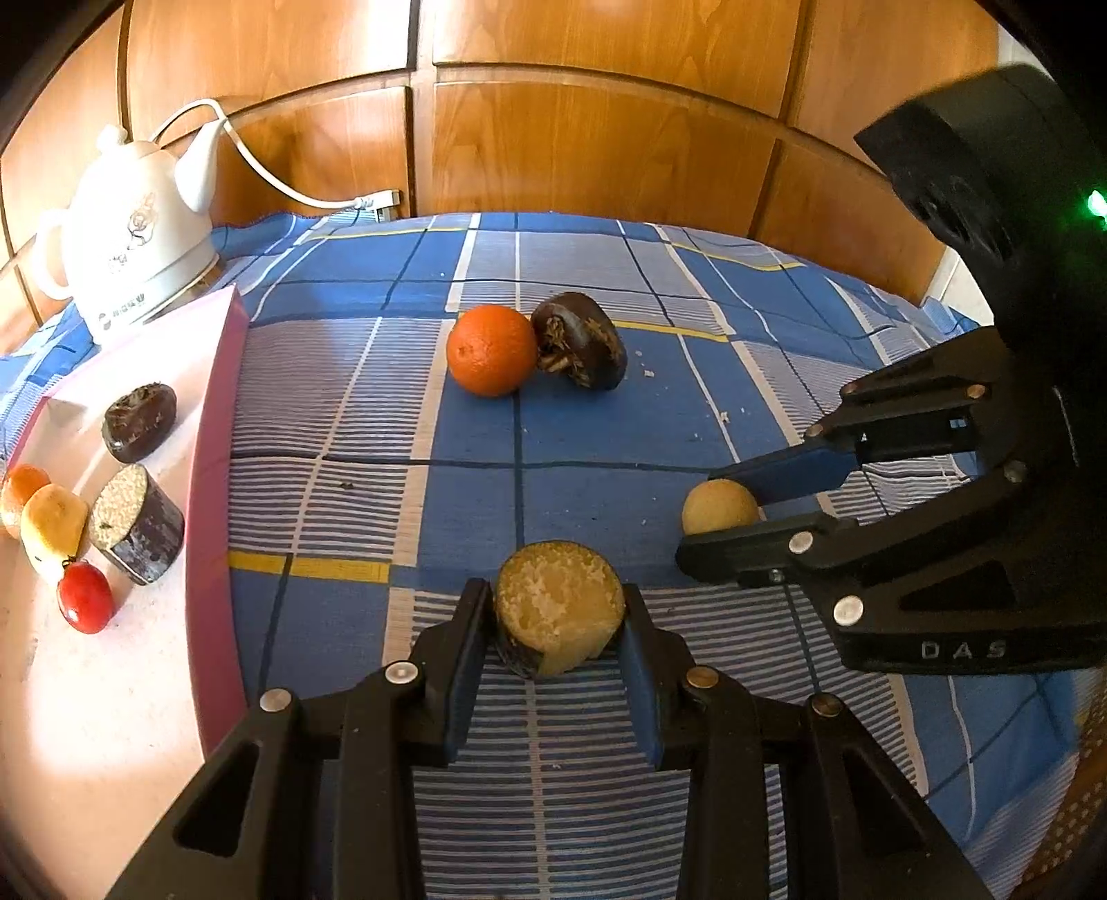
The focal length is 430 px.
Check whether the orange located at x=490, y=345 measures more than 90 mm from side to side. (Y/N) N
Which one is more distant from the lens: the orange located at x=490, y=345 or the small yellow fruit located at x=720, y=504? the orange
